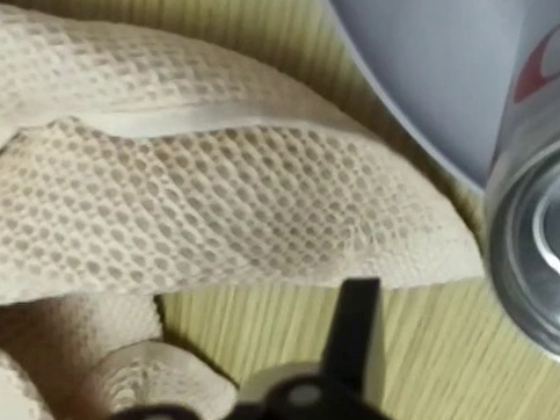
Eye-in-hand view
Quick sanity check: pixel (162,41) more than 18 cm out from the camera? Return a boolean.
True

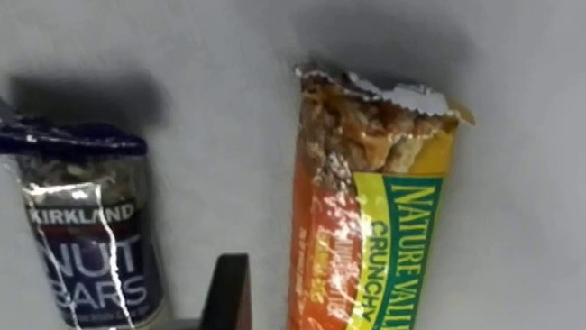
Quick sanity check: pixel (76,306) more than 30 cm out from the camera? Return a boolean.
False

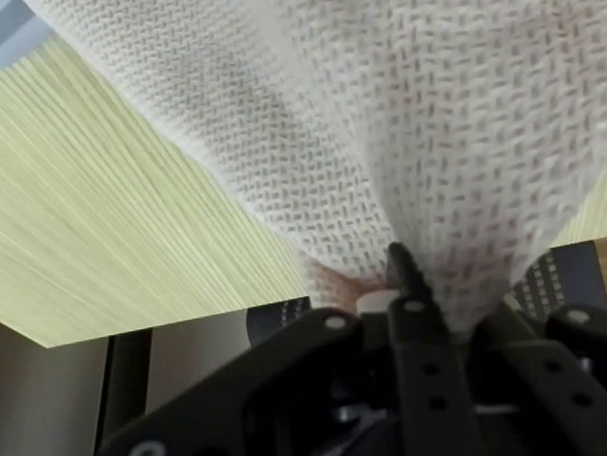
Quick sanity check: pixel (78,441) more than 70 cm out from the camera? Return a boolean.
True

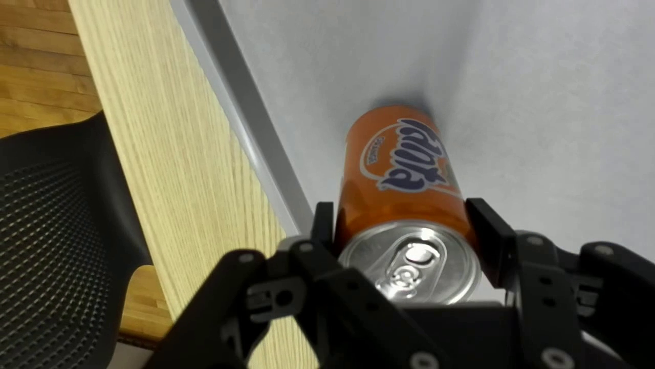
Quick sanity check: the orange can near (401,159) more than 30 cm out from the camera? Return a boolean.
False

